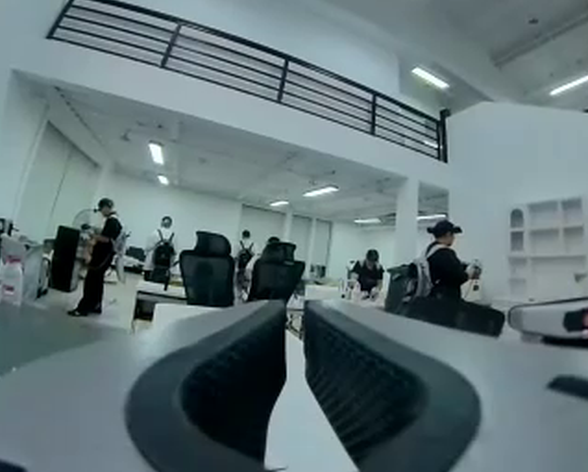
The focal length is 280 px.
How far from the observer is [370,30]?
372.9 centimetres

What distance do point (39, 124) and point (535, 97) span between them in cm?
1009.5

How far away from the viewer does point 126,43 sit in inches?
97.63

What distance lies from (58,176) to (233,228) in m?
4.058

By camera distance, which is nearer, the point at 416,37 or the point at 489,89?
the point at 416,37

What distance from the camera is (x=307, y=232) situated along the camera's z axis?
668.0 cm

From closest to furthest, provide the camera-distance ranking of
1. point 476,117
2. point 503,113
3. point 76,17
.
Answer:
point 76,17 → point 503,113 → point 476,117

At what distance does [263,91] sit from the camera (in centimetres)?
321.9

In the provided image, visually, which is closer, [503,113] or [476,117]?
[503,113]

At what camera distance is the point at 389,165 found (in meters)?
3.721

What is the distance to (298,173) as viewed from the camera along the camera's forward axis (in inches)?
183.68

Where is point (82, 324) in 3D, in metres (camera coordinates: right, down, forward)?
(-2.400, 1.160, 2.810)

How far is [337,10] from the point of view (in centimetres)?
339.4

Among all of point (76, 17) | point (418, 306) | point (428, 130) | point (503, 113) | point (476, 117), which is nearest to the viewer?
point (418, 306)

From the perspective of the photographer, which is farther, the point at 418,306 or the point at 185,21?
the point at 185,21

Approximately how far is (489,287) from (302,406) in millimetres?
3523

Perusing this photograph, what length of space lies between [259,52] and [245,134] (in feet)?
4.239

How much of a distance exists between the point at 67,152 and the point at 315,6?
529.2 centimetres

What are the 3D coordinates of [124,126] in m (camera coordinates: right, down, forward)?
(-2.873, -1.698, 3.923)

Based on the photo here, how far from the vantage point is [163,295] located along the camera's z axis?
2.713 meters

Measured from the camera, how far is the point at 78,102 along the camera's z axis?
3.272m

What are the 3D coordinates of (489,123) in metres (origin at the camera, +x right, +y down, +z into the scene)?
(2.919, -1.503, 3.346)

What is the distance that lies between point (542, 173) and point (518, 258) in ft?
3.421
